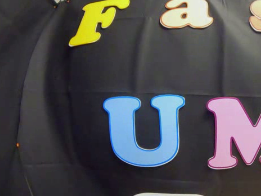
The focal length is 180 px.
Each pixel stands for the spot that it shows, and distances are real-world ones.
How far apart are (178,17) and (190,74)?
0.326 metres

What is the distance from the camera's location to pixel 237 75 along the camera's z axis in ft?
1.945

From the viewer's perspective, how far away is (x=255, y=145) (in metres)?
0.528

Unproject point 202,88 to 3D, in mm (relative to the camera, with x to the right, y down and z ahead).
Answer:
(267, -45, 638)

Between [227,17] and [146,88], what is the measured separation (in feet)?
1.650

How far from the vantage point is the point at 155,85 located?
702 mm

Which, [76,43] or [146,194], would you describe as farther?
[76,43]

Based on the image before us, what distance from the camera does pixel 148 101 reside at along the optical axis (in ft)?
2.303

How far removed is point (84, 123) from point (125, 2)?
0.691m

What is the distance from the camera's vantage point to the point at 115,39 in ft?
2.647

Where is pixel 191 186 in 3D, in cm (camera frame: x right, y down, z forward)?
(21.6, 40.4, 61.7)

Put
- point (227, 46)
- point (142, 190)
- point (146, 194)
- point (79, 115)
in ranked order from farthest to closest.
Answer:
point (79, 115)
point (142, 190)
point (227, 46)
point (146, 194)

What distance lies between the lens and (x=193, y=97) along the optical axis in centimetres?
64.5

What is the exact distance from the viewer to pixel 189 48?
2.238ft

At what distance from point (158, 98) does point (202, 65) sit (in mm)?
225

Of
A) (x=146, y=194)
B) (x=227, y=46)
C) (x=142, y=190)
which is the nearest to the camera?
(x=146, y=194)

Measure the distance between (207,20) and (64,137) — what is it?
89.8 cm

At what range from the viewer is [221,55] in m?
0.629

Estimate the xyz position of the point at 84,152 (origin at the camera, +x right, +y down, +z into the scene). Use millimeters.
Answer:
(-238, 270, 808)

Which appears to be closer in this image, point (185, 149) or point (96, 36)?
point (185, 149)

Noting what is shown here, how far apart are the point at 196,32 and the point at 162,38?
143 mm

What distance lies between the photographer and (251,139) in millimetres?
536
